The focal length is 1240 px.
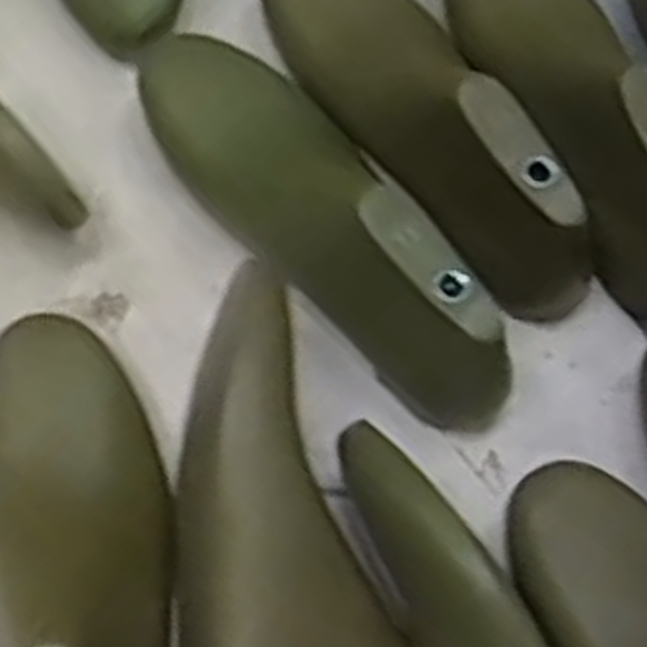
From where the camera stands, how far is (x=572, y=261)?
653 millimetres

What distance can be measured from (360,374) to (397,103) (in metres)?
0.156

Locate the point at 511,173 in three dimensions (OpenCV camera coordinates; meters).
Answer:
(0.092, -0.073, 0.603)

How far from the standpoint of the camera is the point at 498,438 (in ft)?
2.075

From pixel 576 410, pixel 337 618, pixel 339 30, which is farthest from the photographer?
pixel 339 30

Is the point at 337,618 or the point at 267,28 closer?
the point at 337,618

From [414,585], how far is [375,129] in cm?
27.7

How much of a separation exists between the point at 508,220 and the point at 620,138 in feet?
0.262

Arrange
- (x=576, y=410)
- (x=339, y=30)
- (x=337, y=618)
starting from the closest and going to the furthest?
(x=337, y=618), (x=576, y=410), (x=339, y=30)

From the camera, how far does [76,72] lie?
2.425 ft

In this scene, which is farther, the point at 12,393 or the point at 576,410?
the point at 576,410

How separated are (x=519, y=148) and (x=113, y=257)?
0.234m

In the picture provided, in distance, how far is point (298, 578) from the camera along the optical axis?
529 mm

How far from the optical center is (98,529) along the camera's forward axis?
52.9cm

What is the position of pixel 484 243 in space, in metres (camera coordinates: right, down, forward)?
(0.087, -0.044, 0.673)

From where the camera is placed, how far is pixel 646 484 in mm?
625

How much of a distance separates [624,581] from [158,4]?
1.385 feet

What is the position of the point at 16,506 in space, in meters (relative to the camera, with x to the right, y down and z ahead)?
(-0.134, 0.079, 0.539)

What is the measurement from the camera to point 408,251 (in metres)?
0.574

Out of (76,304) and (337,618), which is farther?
(76,304)

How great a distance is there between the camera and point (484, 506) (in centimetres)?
61.9

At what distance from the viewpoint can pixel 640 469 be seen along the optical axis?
629 millimetres

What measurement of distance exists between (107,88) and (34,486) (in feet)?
0.940
